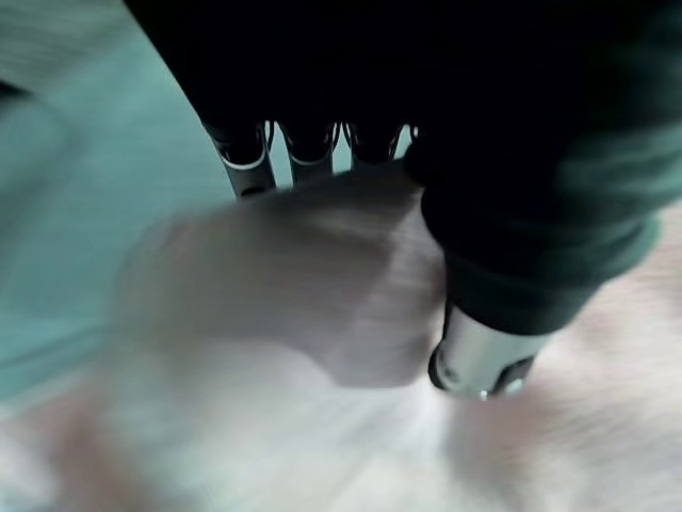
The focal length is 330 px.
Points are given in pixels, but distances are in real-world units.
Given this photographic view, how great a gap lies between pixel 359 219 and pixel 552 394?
96 millimetres

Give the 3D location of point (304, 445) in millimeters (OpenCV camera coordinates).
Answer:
(-15, 59, 117)

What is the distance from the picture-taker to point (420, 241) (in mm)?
112

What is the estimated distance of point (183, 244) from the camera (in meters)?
0.128

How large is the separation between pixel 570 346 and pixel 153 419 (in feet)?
0.507

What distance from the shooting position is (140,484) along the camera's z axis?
117 millimetres

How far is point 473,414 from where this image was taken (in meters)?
0.125

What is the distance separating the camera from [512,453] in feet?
0.396

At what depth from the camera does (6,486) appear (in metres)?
0.117

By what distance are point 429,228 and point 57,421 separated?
15.1cm

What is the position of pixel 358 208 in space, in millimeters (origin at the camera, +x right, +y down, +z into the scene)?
(4, -23, 116)

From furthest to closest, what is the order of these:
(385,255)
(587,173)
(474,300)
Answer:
(385,255), (474,300), (587,173)

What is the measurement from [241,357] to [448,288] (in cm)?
7.6

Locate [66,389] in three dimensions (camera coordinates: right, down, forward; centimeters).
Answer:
(-10.7, 4.4, 12.8)

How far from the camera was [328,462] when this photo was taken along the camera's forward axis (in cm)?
11.6

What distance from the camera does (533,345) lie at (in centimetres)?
7.5

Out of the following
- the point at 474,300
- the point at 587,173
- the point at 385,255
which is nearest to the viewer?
the point at 587,173

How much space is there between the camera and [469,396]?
0.096 meters

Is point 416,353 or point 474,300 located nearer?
point 474,300

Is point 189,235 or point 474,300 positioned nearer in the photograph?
point 474,300

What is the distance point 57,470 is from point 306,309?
0.108m

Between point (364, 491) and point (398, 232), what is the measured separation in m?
0.089
